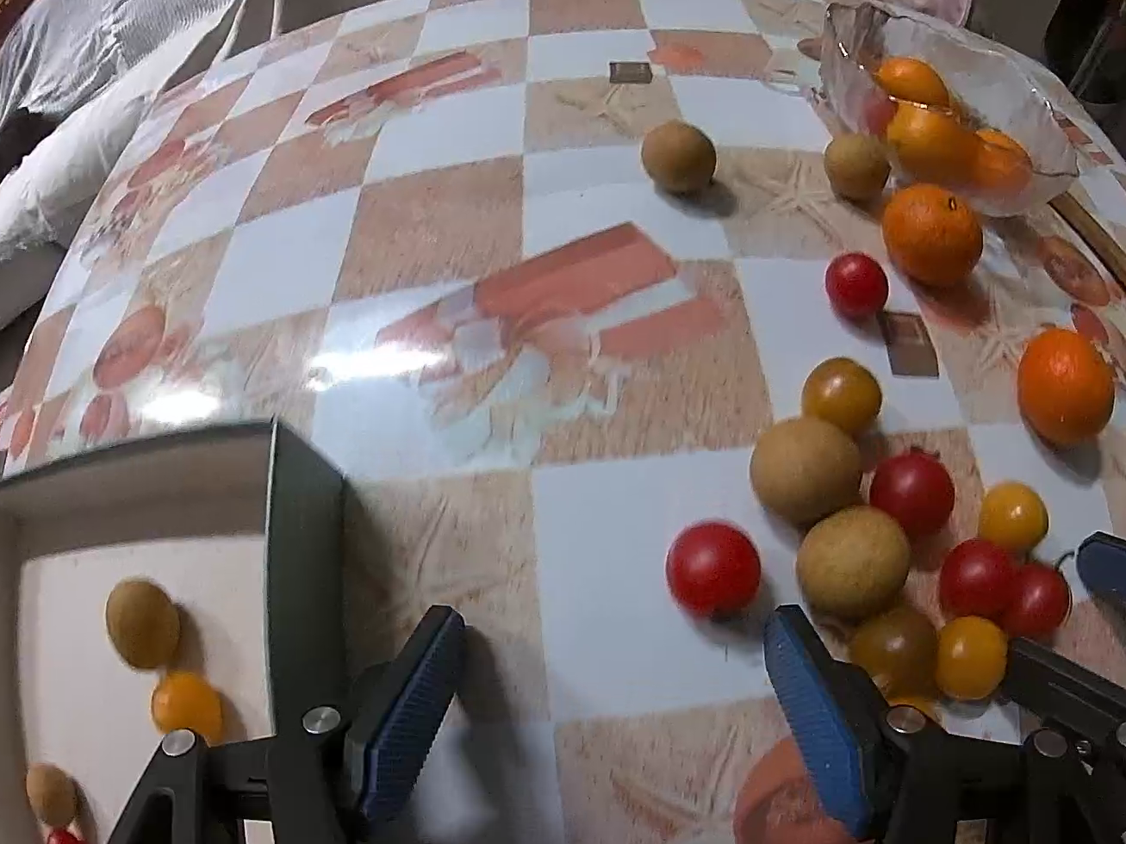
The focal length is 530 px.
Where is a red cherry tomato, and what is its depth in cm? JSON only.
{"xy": [713, 561], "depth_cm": 11.0}
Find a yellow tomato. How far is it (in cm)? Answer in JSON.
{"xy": [1015, 522], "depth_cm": 11.0}
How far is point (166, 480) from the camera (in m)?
0.12
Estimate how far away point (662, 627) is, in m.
0.12
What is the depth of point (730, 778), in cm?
10.9
